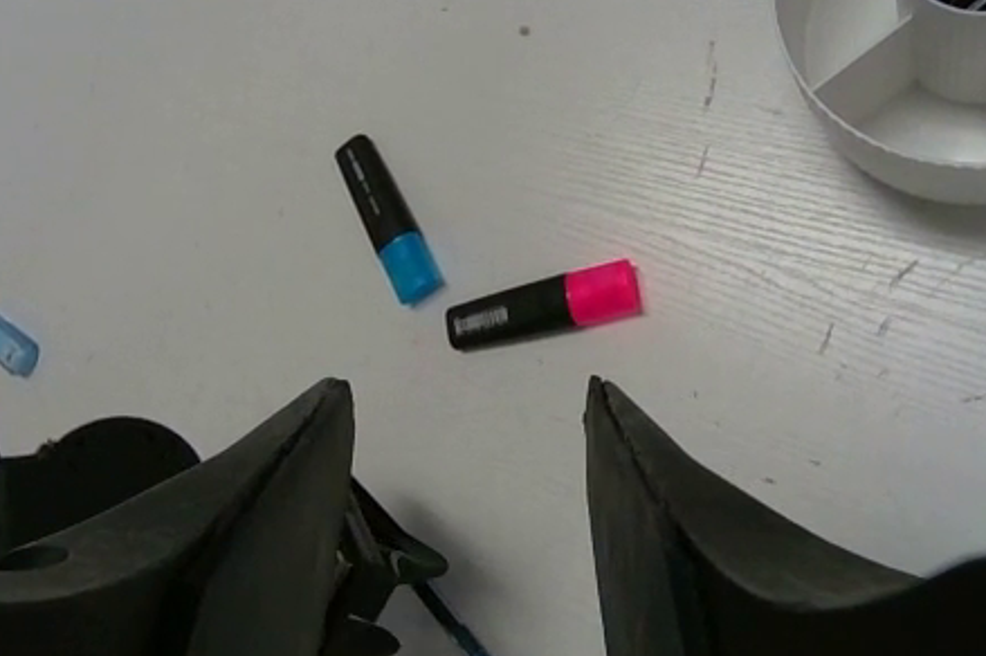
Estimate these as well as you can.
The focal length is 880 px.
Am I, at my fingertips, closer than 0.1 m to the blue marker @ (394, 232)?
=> no
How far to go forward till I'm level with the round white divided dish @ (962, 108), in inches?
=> about 8.1 in
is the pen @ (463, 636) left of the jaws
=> yes
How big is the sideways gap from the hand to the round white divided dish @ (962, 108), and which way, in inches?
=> 7.5 in right
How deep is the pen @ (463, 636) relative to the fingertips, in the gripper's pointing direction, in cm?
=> about 7.2 cm
